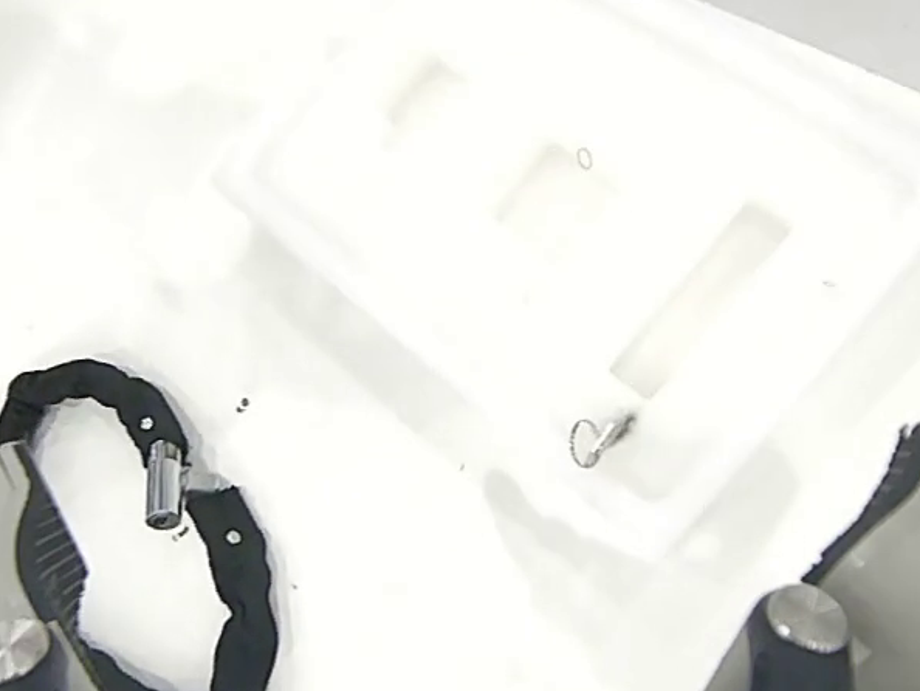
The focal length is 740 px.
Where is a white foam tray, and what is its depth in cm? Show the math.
Position in the image: (584, 203)
Edges: (442, 377), (716, 17)
Apparent size = √((716 − 442)² + (377 − 17)²) = 452 px
True size ≈ 20.5 cm
Depth = focal length × true size / apparent size = 740 × 20.5 / 452 = 33.6 cm
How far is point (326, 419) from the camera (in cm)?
40.3
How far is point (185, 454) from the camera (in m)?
0.414
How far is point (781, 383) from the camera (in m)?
0.300
